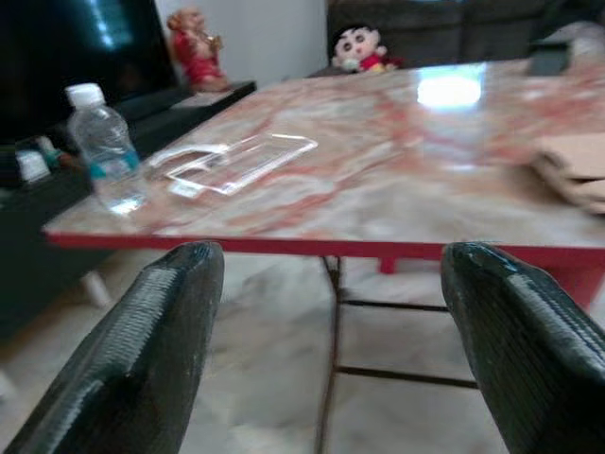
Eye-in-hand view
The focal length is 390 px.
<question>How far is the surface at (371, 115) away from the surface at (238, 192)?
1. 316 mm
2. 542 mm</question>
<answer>1</answer>
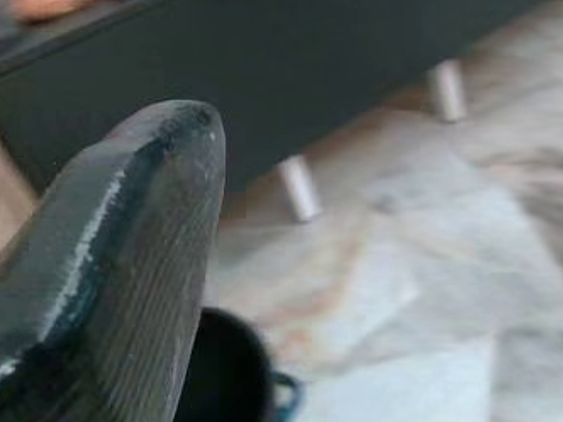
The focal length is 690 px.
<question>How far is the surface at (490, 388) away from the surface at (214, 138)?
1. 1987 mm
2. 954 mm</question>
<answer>2</answer>
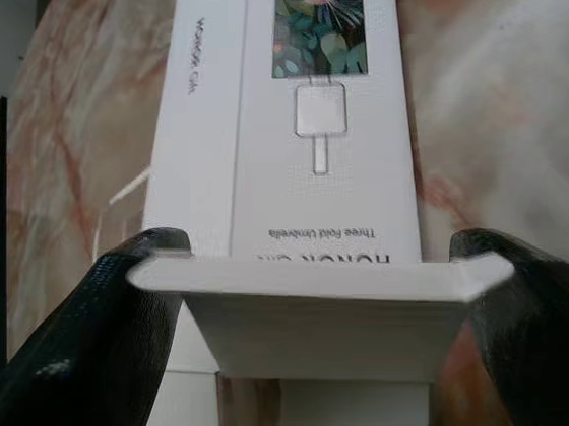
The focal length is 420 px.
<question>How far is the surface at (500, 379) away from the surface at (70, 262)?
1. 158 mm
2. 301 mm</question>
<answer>2</answer>
